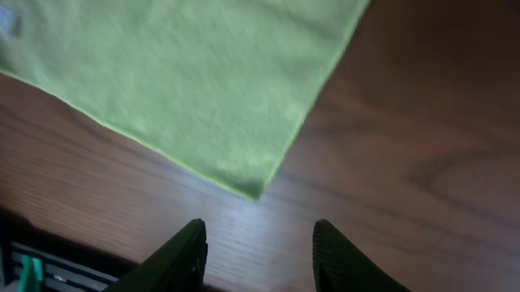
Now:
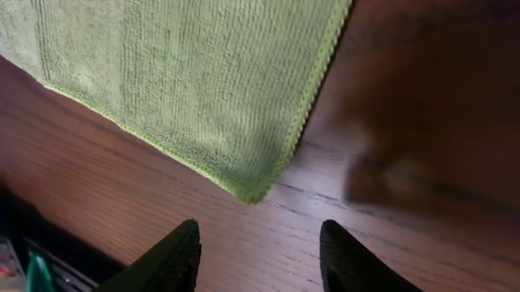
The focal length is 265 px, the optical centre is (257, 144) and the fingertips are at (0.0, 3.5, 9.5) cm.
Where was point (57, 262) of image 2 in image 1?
[56, 262]
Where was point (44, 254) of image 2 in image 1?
[40, 256]
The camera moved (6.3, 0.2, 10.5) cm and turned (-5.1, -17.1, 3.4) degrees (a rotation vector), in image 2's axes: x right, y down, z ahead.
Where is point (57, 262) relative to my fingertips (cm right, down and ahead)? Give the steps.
Same point in image 1: (56, 262)
Lens distortion: small
Without the rotation = (56, 262) rotated by (5.1, 17.1, -3.4) degrees = (169, 227)
Parallax in x = 169 - 57 = 112 px
Pixels from centre = 169 - 257 = -88 px
Depth = (focal length × move right - pixels from centre × move ahead) / parallax = (265 × 6.3 - (-88) × 10.5) / 112 = (1669.5 - (-924)) / 112 = 2593.5 / 112 = 23.2 cm
Right of the camera ≈ -17.8 cm
Down from the camera ≈ 10.4 cm
Offset = (right, down, depth) - fingertips = (-17.8, 10.4, 23.2) - (0.0, 3.5, 9.5) = (-17.8, 6.9, 13.7) cm
Between the fingers? no
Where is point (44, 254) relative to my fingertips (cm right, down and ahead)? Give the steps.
Same point in image 1: (40, 256)
Lens distortion: small
Without the rotation = (40, 256) rotated by (5.1, 17.1, -3.4) degrees = (158, 222)
Parallax in x = 158 - 44 = 114 px
Pixels from centre = 158 - 257 = -99 px
Depth = (focal length × move right - pixels from centre × move ahead) / parallax = (265 × 6.3 - (-99) × 10.5) / 114 = (1669.5 - (-1039.5)) / 114 = 2709 / 114 = 23.8 cm
Right of the camera ≈ -19.4 cm
Down from the camera ≈ 10.0 cm
Offset = (right, down, depth) - fingertips = (-19.4, 10.0, 23.8) - (0.0, 3.5, 9.5) = (-19.4, 6.5, 14.3) cm
Between the fingers? no
